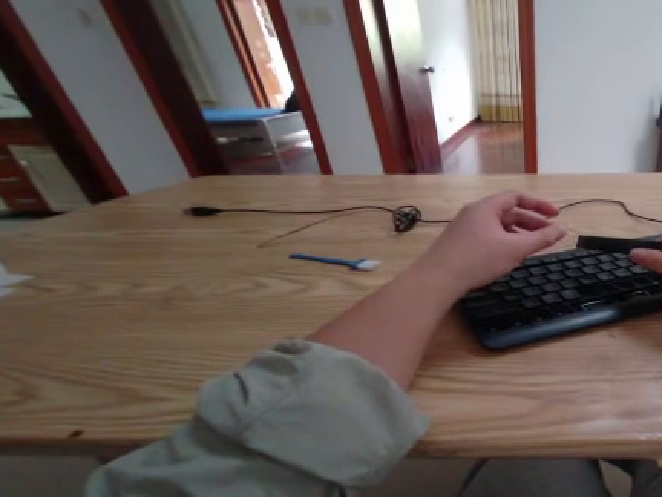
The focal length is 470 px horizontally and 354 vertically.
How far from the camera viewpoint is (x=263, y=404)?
0.247m

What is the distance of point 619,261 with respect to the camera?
400mm

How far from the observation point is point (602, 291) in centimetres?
36.5

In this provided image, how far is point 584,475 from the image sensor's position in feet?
1.684

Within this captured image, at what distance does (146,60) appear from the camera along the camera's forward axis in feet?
10.173

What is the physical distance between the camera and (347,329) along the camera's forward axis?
318 mm

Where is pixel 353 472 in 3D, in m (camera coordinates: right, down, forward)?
(0.010, 0.148, 0.246)

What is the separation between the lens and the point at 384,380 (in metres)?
0.259

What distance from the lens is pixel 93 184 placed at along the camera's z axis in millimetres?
3145

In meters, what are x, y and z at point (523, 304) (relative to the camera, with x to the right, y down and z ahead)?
(0.151, 0.061, 0.371)

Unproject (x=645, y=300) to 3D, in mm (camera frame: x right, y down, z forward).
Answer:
(262, 58, 349)

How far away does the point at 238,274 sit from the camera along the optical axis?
58.8cm
